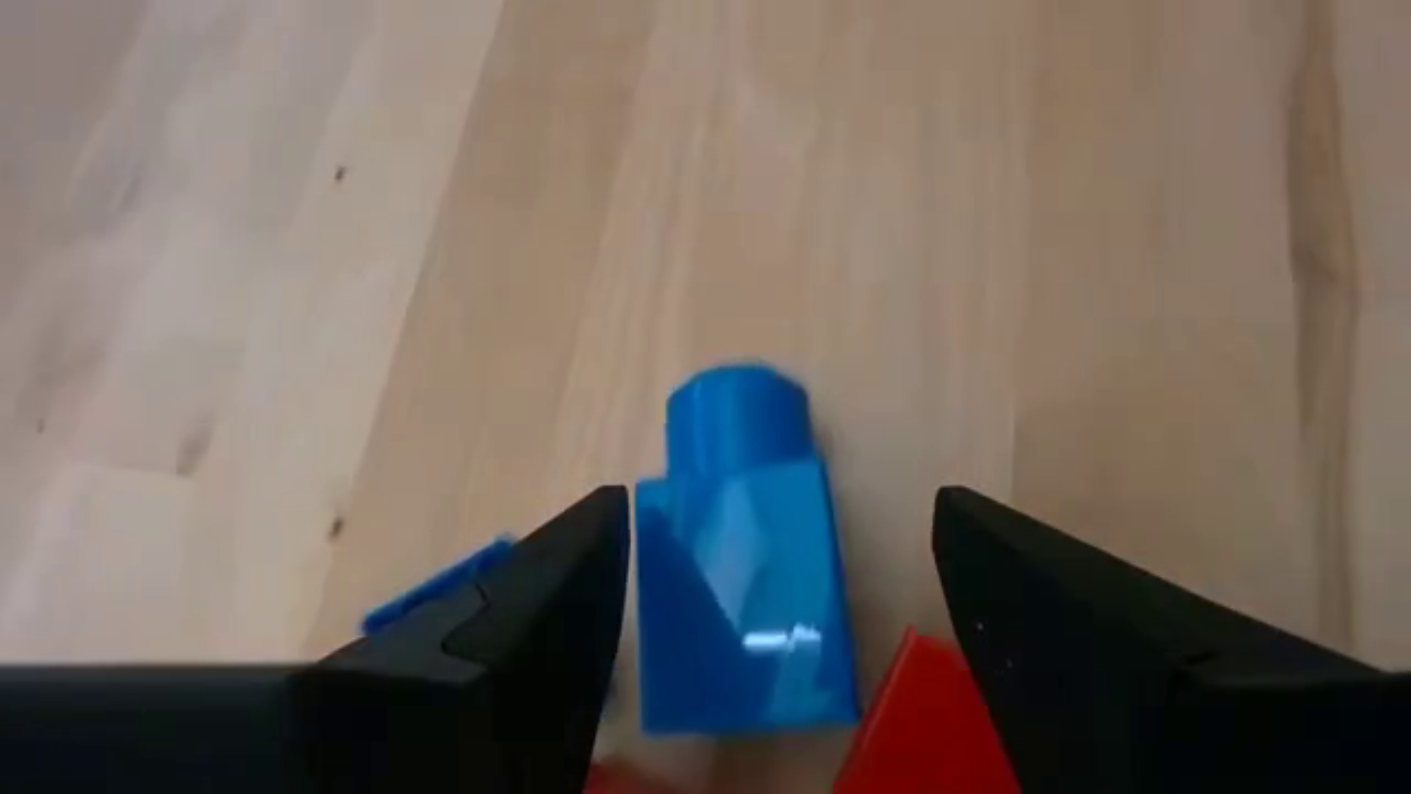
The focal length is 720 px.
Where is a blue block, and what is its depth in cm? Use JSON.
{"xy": [741, 603], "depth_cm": 10.9}
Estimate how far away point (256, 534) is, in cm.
16.4
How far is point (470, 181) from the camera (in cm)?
18.8
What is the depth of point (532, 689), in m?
0.07
